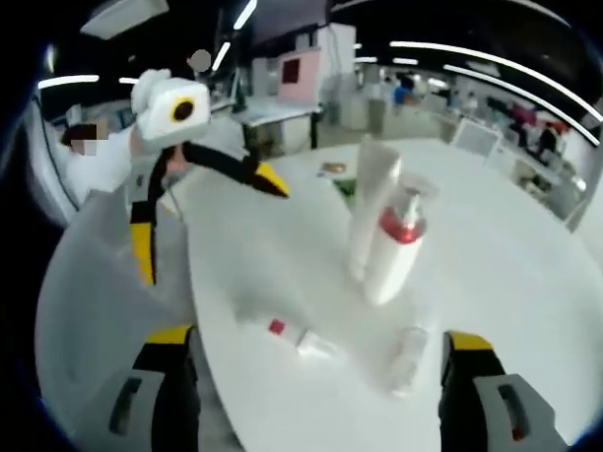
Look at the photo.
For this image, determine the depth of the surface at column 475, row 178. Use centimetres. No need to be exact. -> about 55 centimetres
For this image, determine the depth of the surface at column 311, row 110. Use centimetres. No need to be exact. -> about 66 centimetres
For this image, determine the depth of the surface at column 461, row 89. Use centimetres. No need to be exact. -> about 217 centimetres
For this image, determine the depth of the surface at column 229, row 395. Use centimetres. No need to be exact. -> about 16 centimetres
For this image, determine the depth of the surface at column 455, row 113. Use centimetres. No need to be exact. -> about 198 centimetres
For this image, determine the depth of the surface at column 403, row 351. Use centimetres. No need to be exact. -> about 17 centimetres
